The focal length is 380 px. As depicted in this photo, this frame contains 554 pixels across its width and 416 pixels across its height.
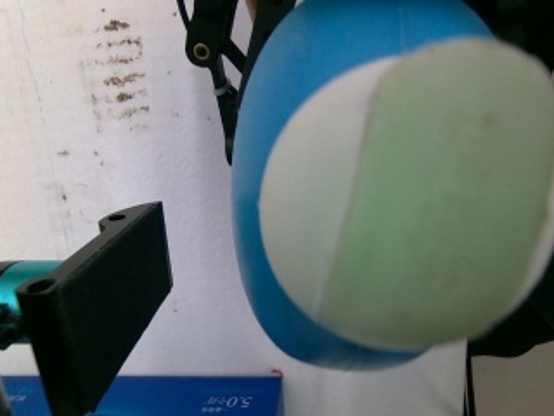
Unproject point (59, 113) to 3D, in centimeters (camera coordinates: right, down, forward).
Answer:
(-15.0, -6.6, 27.4)

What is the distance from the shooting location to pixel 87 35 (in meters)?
0.261

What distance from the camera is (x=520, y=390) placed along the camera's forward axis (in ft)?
3.070

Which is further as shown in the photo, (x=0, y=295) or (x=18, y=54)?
(x=18, y=54)

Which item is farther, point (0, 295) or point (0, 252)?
point (0, 252)

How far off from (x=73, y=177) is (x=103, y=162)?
0.026 meters

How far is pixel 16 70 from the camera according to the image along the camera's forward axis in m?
0.271

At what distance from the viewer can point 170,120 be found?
0.266 m

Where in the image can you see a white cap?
(411,198)

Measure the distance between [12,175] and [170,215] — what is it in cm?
11.7

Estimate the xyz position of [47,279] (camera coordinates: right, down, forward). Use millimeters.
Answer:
(-39, 12, 68)

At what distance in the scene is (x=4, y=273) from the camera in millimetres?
81

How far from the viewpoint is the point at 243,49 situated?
0.824 ft

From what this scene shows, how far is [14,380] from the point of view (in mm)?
318

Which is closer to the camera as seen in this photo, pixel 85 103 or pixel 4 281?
pixel 4 281

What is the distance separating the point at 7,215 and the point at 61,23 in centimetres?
14.4

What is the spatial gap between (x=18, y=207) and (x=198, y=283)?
5.63 inches

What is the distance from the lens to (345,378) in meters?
0.293
